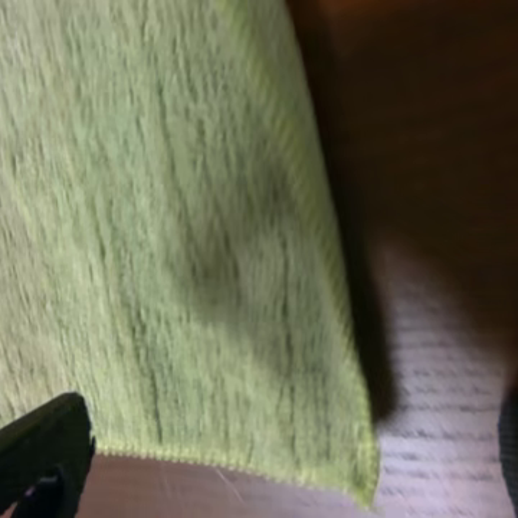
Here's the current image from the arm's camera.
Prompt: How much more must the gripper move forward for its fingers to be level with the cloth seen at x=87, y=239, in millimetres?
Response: Roughly 45 millimetres.

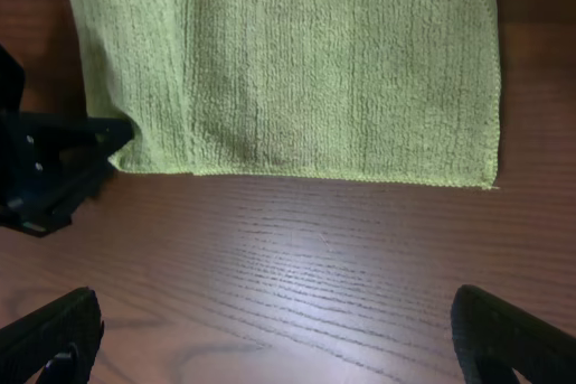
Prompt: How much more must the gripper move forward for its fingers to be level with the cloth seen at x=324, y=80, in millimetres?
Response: Roughly 140 millimetres.

